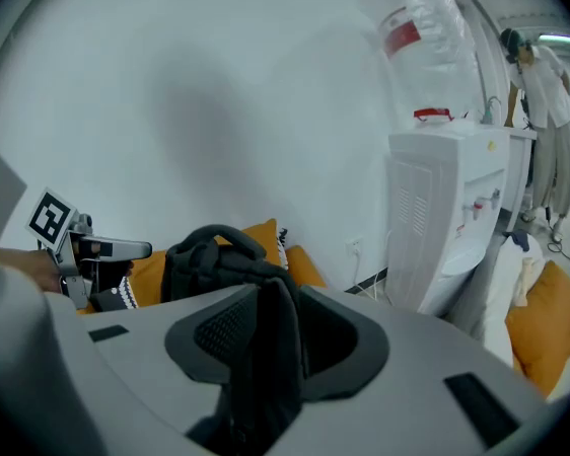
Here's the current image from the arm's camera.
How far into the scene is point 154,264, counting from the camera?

About 0.356 metres.

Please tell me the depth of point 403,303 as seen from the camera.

The depth is 0.585 metres.

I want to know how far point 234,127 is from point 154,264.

About 0.461 metres apart.

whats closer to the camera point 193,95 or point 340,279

I'd say point 193,95.

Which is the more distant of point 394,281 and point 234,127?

Point 394,281, it's more distant.

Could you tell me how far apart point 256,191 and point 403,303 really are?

roughly 0.803 metres

